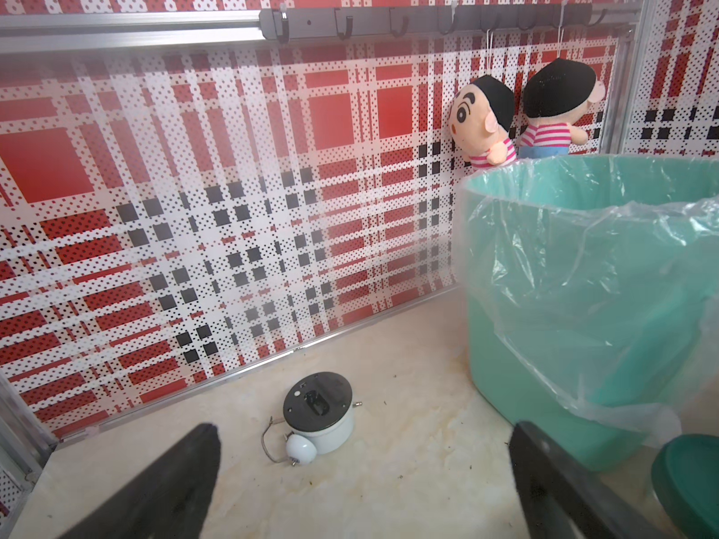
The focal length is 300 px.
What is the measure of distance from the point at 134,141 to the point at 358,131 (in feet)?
1.036

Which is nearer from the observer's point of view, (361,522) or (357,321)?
(361,522)

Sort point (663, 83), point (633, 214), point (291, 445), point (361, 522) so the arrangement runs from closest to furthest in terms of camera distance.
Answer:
point (633, 214) → point (361, 522) → point (291, 445) → point (663, 83)

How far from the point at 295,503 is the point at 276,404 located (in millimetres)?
139

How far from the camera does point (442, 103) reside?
0.547 m

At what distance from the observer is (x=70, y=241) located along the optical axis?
39.4 centimetres

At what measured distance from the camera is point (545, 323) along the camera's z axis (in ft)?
0.801

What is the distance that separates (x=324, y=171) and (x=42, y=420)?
54.7 centimetres

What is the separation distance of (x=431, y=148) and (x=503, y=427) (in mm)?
446

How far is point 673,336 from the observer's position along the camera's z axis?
0.225m

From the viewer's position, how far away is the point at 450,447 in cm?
35.8

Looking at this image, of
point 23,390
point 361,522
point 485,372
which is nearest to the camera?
point 361,522

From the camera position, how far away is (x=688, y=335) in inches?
9.01

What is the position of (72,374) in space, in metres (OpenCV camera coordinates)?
(-0.419, 0.144, 0.447)

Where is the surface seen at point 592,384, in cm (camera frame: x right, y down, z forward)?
(19.1, 8.8, 24.7)

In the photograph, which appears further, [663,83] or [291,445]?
[663,83]

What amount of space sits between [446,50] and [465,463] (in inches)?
22.79

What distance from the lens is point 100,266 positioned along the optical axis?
418 mm

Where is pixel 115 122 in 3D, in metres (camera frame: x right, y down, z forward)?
(-0.298, -0.169, 0.371)

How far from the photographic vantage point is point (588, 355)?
9.35 inches

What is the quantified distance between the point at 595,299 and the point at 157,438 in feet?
1.733

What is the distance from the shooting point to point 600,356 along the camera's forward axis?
23.4cm

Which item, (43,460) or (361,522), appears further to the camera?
(43,460)
